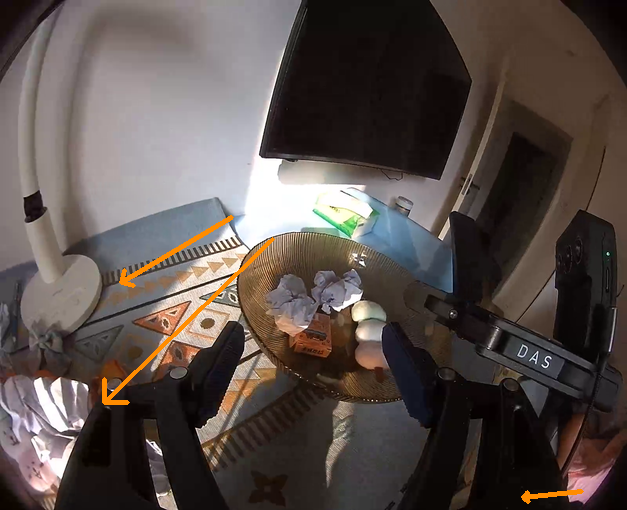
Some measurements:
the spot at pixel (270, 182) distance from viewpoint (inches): 19.8
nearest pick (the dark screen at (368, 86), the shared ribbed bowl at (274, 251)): shared ribbed bowl
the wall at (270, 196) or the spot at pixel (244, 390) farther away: wall at (270, 196)
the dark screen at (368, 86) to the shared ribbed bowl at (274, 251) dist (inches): 14.6
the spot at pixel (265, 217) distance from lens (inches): 20.3
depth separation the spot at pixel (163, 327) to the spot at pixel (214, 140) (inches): 4.5
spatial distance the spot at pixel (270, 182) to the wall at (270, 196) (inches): 1.4
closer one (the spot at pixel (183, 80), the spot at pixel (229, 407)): spot at pixel (229, 407)
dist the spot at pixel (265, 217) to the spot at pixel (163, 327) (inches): 13.1
